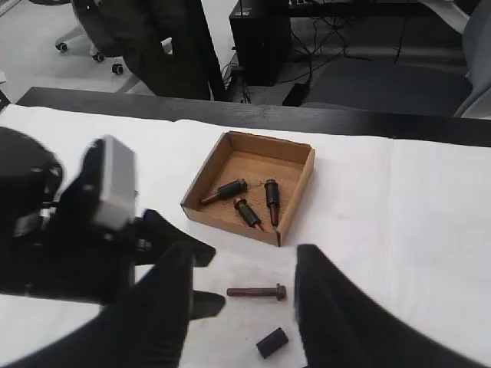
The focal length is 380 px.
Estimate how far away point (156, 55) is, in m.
1.53
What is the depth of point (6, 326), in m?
0.50
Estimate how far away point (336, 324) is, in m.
0.08
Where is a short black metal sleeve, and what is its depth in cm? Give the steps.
Position in the image: (238, 187)
Edges: (218, 195), (246, 183)
Apparent size = sqrt((246 - 218)^2 + (195 - 183)^2) = 30 px
Real size: about 4.5 cm
Depth = focal length * real size / apparent size = 380 * 4.5 / 30 = 57.0 cm
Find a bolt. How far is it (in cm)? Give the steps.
Position in the image: (278, 291)
Edges: (226, 292), (285, 292)
Apparent size = 285 - 226 = 59 px
Real size: about 7.4 cm
Depth = focal length * real size / apparent size = 380 * 7.4 / 59 = 47.7 cm
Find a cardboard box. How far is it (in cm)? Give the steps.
Position in the image: (256, 159)
Edges: (202, 167), (300, 197)
Apparent size = sqrt((300 - 202)^2 + (197 - 167)^2) = 102 px
Real size: about 15.7 cm
Depth = focal length * real size / apparent size = 380 * 15.7 / 102 = 58.5 cm
